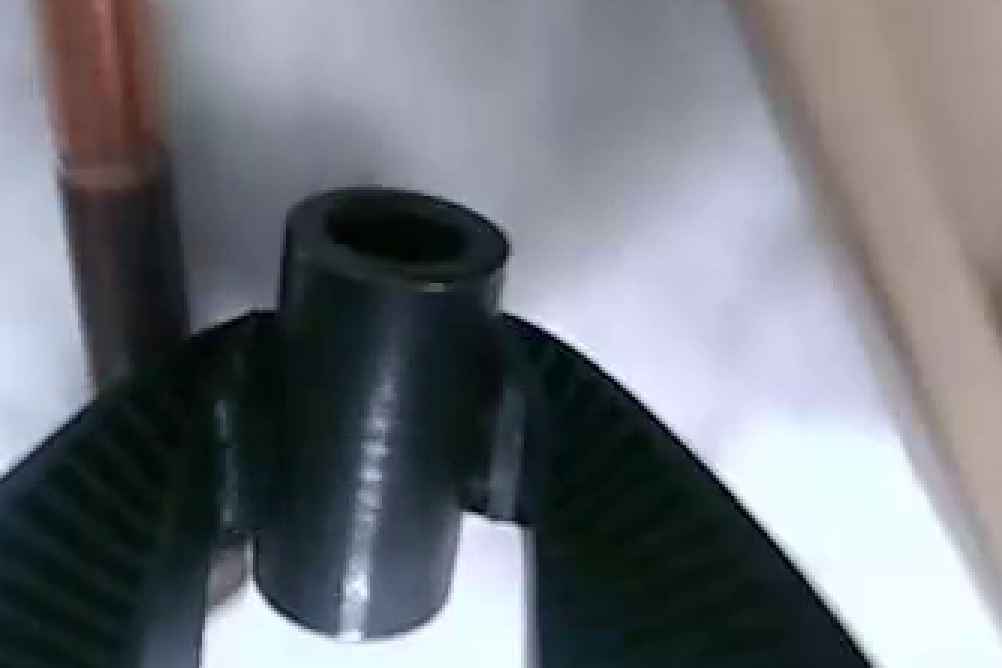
(1) Guess how far the flat-lying copper bolt at (97,49) is from the lens. [inches] A rough figure will do.
Solution: 4
(2) In this picture, how far from the camera is the black tubular sleeve at (383,437) in inches? A rough figure will do.
Solution: 4
